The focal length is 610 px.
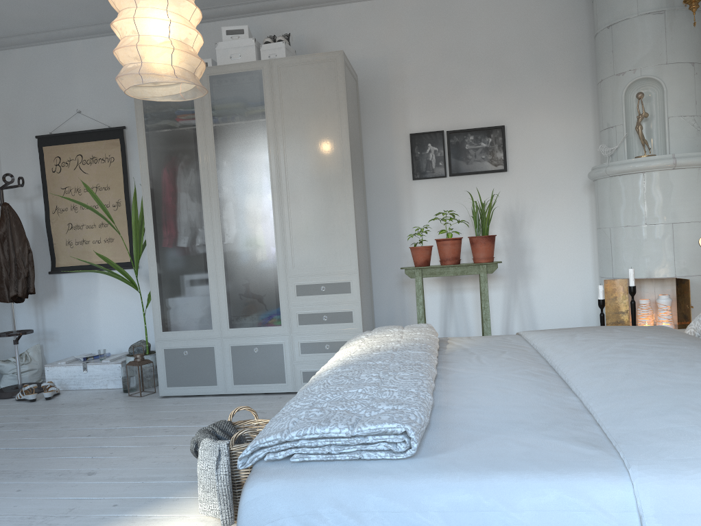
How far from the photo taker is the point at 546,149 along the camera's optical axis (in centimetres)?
439

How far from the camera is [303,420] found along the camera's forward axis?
1292 mm

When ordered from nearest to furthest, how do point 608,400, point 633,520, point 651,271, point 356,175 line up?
point 633,520 → point 608,400 → point 651,271 → point 356,175

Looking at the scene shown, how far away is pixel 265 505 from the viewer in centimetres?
114

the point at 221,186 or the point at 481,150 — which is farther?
the point at 221,186

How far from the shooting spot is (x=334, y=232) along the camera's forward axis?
3906 mm

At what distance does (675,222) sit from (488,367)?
2340 mm

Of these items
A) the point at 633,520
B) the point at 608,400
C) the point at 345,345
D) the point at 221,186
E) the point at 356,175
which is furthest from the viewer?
the point at 221,186

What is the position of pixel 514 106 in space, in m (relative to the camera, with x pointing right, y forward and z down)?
(1.18, 4.41, -1.13)

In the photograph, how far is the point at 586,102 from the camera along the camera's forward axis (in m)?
4.33

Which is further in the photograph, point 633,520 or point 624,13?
point 624,13

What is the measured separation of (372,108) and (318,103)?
790mm

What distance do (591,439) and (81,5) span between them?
4613 millimetres

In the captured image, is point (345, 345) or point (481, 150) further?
point (481, 150)

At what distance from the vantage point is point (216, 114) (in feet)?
22.6

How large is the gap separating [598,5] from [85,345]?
15.0 ft

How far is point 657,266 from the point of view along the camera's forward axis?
3582 mm

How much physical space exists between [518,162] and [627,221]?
3.26 ft

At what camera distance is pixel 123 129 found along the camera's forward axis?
490 cm

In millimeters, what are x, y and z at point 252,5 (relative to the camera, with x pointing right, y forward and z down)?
(-732, 4592, -1932)

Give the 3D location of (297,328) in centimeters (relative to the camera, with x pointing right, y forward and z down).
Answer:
(-35, 397, 43)

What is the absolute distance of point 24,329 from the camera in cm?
512

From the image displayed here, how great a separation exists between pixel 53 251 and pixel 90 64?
5.08 ft
